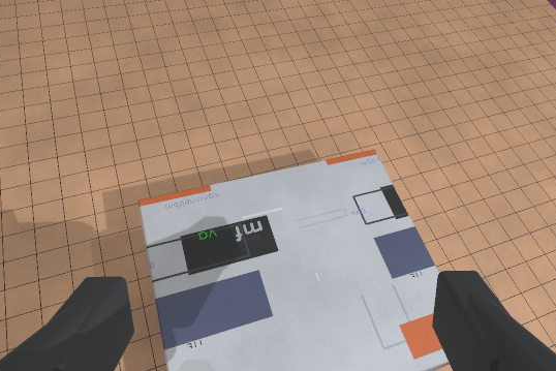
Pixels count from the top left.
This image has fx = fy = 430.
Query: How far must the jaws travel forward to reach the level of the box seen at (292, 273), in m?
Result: The box seen at (292, 273) is 0.100 metres ahead.
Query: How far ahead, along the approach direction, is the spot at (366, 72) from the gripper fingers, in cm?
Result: About 32.0 centimetres.
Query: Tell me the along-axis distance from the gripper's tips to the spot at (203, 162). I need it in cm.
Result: The spot at (203, 162) is 22.4 centimetres ahead.
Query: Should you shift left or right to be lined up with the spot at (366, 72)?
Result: My answer: right.
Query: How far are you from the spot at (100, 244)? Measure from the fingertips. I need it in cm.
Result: 21.7 centimetres away.
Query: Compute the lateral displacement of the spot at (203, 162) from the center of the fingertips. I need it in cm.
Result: Best guess: 6.5 centimetres to the left.
